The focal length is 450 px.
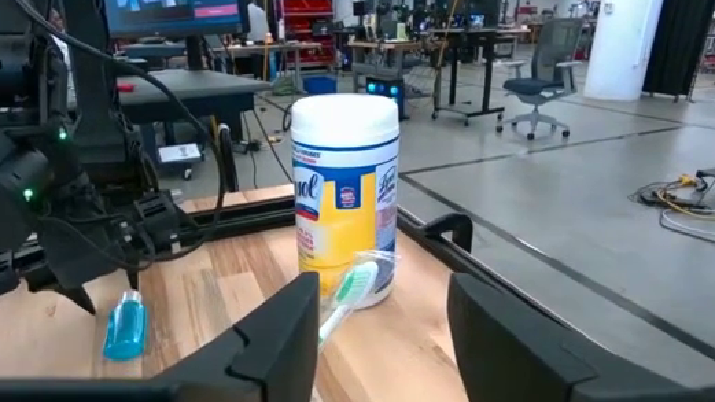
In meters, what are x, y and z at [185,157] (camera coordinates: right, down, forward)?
(-1.337, -0.341, 3.428)

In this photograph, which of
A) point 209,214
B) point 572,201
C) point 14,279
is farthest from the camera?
point 572,201

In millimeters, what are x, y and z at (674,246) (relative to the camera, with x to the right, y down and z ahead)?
(1729, 249, 2471)

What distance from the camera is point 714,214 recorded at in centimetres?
281.5

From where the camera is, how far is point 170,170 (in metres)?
3.412

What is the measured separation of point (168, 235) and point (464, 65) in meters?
6.144

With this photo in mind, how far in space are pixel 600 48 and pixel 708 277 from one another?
4.302m

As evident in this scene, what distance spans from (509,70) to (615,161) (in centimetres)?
230.9

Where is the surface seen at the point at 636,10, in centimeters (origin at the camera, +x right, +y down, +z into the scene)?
(324.2, -222.0, 533.8)

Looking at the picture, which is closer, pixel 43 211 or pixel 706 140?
pixel 43 211

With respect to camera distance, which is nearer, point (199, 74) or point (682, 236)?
point (199, 74)

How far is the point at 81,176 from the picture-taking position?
1.280 ft

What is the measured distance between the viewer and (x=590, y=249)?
8.003 ft

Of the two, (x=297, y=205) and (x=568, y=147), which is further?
(x=568, y=147)

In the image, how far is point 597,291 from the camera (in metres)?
2.068

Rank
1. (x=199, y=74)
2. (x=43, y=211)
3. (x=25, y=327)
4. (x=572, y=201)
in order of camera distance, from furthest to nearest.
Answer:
(x=572, y=201) → (x=199, y=74) → (x=25, y=327) → (x=43, y=211)

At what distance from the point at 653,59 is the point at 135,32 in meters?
6.471

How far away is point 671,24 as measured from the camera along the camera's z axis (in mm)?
5561

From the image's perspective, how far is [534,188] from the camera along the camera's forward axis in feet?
10.667

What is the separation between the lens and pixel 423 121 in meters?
5.220

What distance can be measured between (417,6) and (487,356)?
566.7cm

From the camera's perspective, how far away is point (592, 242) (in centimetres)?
252.2

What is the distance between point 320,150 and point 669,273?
7.908 feet
